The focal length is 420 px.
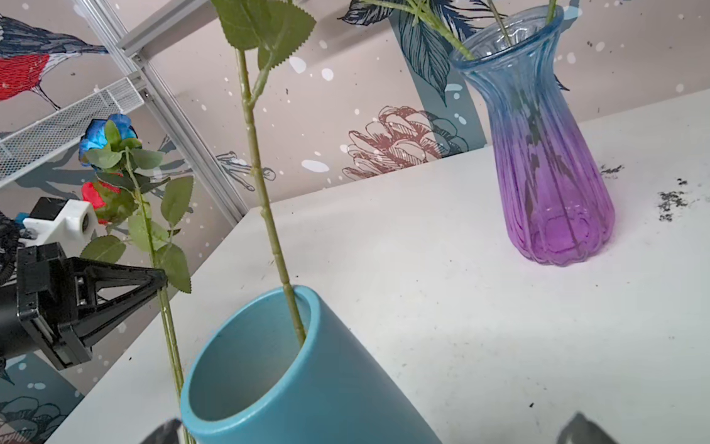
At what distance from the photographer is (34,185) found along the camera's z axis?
2.497 ft

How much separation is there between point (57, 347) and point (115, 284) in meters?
0.064

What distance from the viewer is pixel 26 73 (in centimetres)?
77.3

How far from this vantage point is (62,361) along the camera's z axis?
1.275ft

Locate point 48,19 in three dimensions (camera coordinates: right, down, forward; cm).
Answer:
(-57.3, -35.8, 80.9)

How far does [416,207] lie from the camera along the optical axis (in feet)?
2.169

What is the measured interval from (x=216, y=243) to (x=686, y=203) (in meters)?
0.913

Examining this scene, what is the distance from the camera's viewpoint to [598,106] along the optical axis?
610 millimetres

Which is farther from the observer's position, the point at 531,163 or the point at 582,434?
the point at 531,163

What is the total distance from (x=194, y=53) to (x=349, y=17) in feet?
1.165

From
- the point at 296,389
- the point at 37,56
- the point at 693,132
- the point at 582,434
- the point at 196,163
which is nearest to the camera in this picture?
the point at 582,434

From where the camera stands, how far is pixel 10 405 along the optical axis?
0.704m

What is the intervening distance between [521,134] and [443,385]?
22.5 centimetres

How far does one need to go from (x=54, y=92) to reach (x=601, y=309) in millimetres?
938

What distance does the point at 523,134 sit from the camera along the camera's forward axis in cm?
37.0

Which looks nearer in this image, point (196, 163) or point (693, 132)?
point (693, 132)

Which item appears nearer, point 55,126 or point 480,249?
point 480,249

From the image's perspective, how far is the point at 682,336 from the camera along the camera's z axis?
1.035 feet

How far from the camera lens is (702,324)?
31.4cm

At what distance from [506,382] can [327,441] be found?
0.240 m

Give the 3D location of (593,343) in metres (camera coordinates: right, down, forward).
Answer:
(0.200, 0.094, 0.348)

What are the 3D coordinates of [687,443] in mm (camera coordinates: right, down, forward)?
(214, 133, 266)

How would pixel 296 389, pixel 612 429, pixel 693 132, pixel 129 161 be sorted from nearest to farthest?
pixel 296 389 → pixel 612 429 → pixel 129 161 → pixel 693 132
